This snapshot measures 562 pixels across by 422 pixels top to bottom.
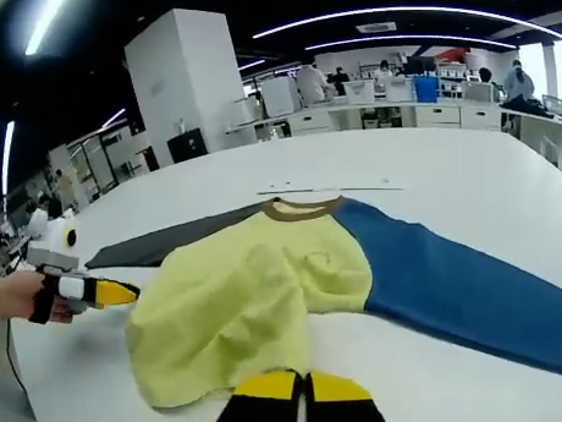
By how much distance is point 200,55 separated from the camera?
258.5 cm

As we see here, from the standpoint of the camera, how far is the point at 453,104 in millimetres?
1731

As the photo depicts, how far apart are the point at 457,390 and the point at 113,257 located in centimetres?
60.8

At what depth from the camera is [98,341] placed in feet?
0.801

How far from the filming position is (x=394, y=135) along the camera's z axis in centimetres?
79.2

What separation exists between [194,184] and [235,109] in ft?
6.863

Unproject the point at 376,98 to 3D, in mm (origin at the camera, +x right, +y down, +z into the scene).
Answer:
(881, -1105, 2178)

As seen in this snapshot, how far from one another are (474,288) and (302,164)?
0.535 meters

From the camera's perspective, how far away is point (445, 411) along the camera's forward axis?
102 mm

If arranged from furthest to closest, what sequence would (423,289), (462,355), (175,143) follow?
(175,143), (423,289), (462,355)

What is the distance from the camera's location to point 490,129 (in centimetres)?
160.9

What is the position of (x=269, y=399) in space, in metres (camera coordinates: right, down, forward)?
(-0.005, 0.067, 0.075)

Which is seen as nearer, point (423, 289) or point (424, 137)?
point (423, 289)

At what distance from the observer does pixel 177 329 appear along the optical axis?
0.173 metres

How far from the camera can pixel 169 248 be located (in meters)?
0.422

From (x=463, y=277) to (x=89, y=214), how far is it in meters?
1.500

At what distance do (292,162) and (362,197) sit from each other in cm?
33.7

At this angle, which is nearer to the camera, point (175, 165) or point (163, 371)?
point (163, 371)

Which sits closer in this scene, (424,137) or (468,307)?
(468,307)

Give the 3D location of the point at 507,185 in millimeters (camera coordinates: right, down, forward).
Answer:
(414, -69, 340)

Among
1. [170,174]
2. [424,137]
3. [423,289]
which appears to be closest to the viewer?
[423,289]

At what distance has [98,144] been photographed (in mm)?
4719

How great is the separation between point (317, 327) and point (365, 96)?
7.607 feet
